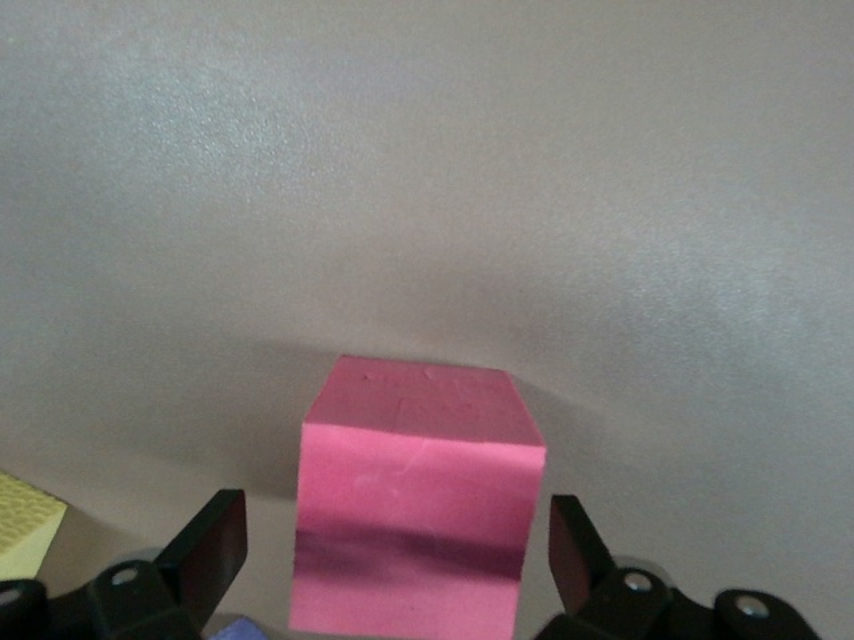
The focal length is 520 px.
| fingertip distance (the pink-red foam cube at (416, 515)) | 0.038 m |
